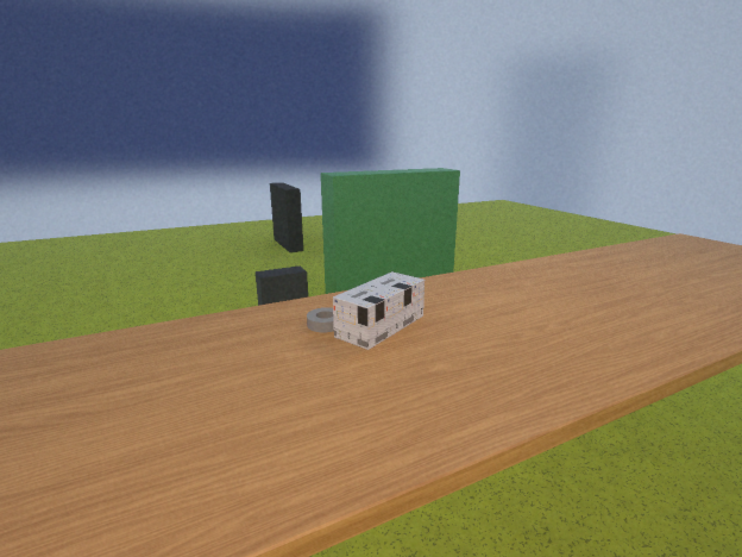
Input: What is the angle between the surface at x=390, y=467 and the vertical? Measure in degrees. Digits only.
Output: 90
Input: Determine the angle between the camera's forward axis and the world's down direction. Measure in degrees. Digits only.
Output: 71
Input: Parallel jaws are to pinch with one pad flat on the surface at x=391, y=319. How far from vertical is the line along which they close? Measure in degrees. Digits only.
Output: 90
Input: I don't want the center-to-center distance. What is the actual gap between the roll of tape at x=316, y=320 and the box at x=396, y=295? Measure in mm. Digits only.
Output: 15
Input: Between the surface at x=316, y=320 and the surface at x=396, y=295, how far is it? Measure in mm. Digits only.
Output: 144
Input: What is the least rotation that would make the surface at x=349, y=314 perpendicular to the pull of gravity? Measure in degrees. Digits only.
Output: 90
